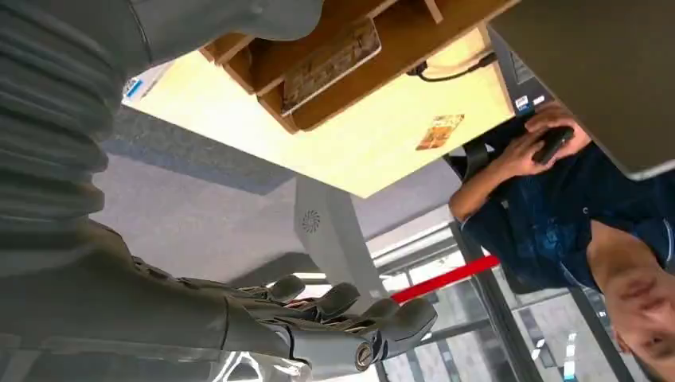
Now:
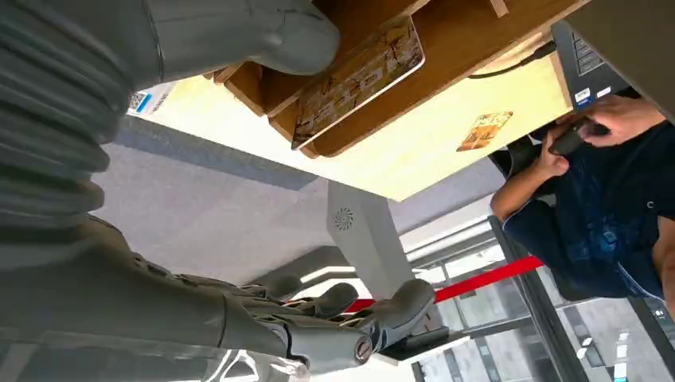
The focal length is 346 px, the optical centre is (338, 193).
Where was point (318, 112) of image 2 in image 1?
[301, 88]
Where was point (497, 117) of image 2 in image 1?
[451, 119]
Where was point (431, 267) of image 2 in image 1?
[396, 274]
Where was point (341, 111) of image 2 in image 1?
[320, 85]
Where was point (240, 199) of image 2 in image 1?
[206, 203]
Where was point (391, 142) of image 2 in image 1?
[357, 138]
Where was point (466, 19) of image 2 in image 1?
[414, 24]
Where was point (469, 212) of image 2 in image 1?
[430, 219]
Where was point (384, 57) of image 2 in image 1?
[352, 47]
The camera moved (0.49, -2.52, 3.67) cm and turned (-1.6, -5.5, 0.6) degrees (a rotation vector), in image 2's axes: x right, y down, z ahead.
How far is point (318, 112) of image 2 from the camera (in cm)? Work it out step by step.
Same point in image 1: (301, 88)
Lens distortion: small
Without the rotation = (301, 88) rotated by (1.6, 5.5, -0.6) degrees = (333, 78)
Disparity in y = 78 - 112 = -34 px
Pixels from centre = 78 - 193 = -115 px
Depth = (focal length · move down - pixels from centre · move ahead) / disparity = (346 · (-2.52) - (-115) · 3.67) / (-34) = (-871.92 - (-422.05)) / (-34) = -449.87 / (-34) = 13.2 cm
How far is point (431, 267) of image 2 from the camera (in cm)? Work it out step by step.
Same point in image 1: (396, 274)
Lens distortion: small
Without the rotation = (396, 274) rotated by (1.6, 5.5, -0.6) degrees = (431, 265)
Disparity in y = 265 - 267 = -2 px, too small to triangulate
Depth by eye ≈ 303.5 cm
